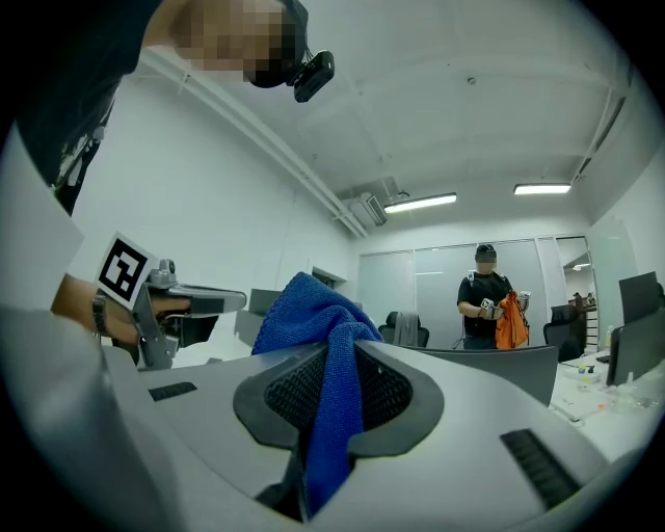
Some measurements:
### does the camera sit more than 700 centimetres from the spot at pixel column 403, row 239
Nope.

### Measure how far the spot at pixel column 453, row 320 and the spot at pixel column 298, row 148 are from each other. Report lengths in centimeters. Number only.
373

### Which of the two, the spot at pixel column 233, row 152 or the spot at pixel column 371, row 150, is further from the camera?
spot at pixel column 371, row 150

### Where along the depth axis is the spot at pixel column 347, row 230, counting from the camera, in centimeters? Number only.
352

